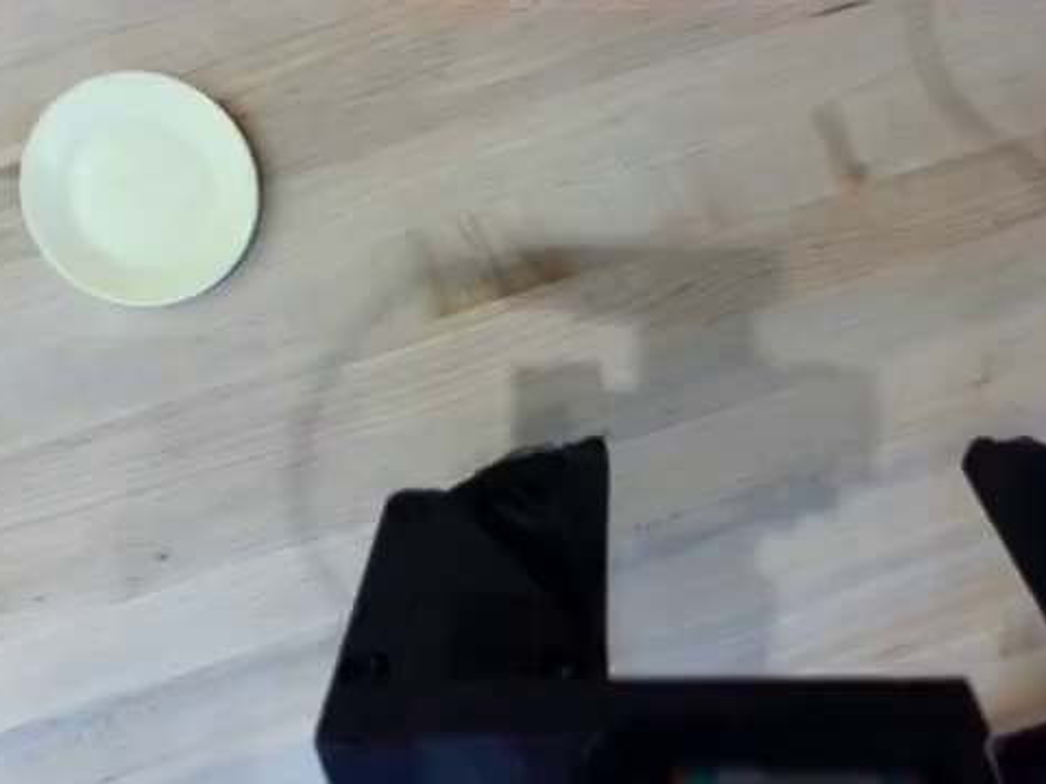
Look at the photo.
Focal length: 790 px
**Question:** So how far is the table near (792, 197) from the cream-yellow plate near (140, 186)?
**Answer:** approx 333 mm

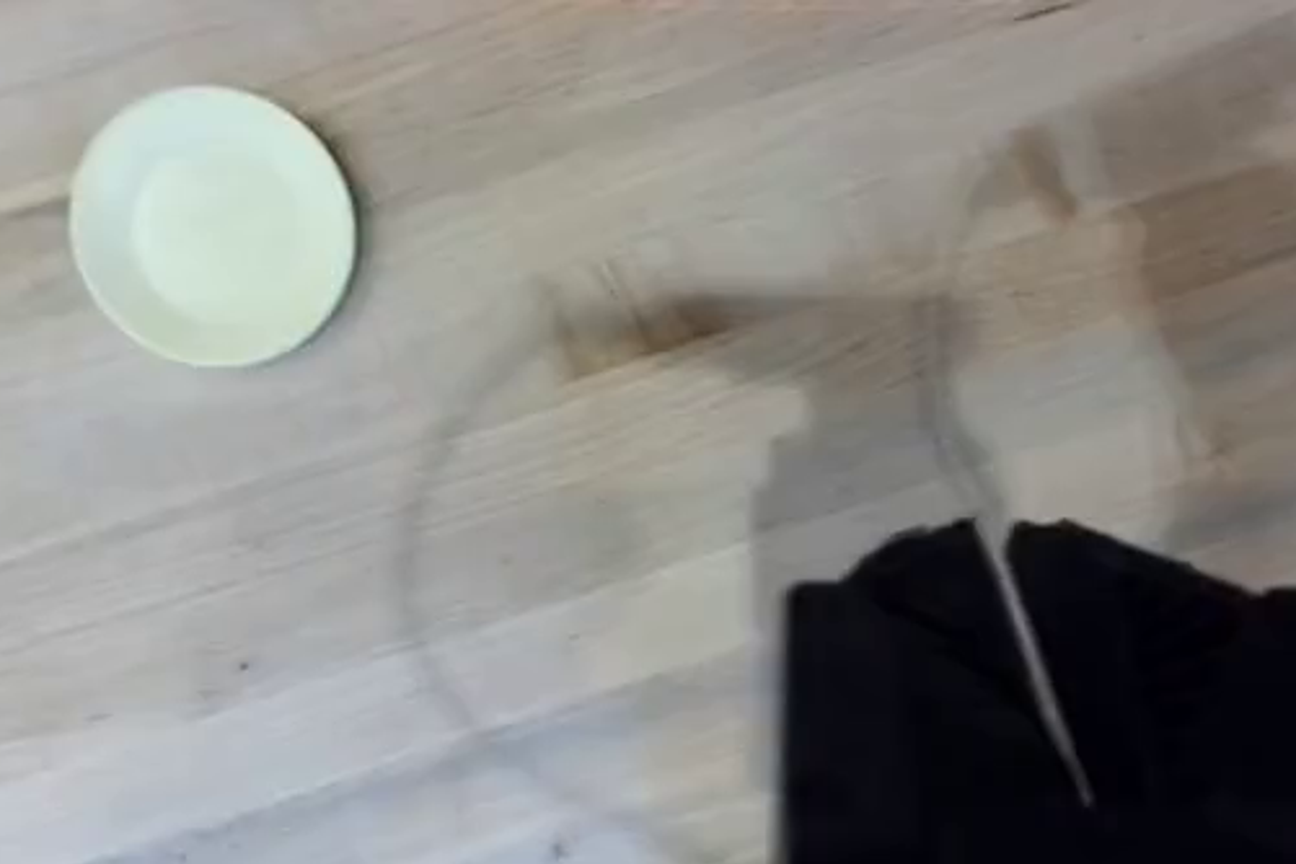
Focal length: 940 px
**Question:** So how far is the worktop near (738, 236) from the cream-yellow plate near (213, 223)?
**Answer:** approx 222 mm

